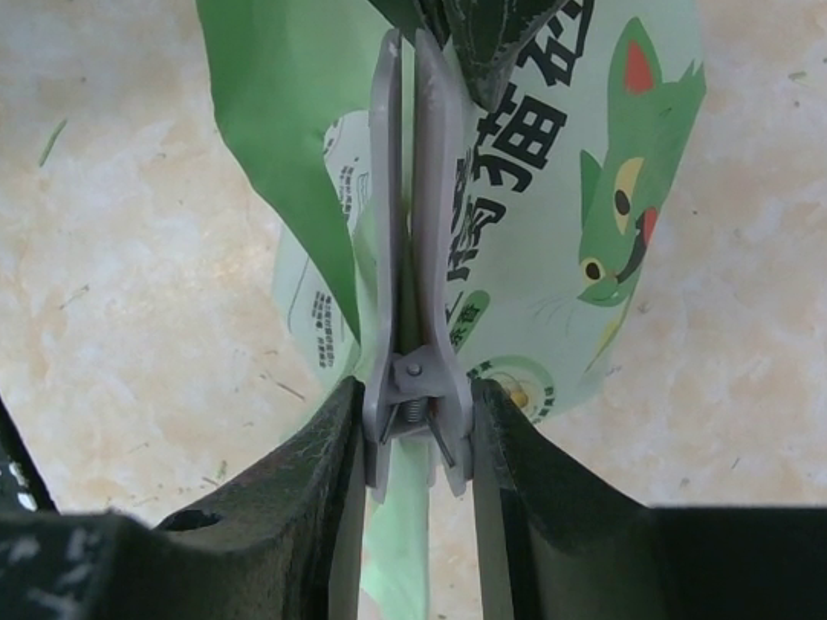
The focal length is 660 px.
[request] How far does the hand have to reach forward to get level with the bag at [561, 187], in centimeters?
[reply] 7.3 cm.
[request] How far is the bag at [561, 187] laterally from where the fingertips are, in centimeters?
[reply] 3.9 cm right.
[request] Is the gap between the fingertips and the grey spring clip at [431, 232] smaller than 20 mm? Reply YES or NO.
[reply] NO.
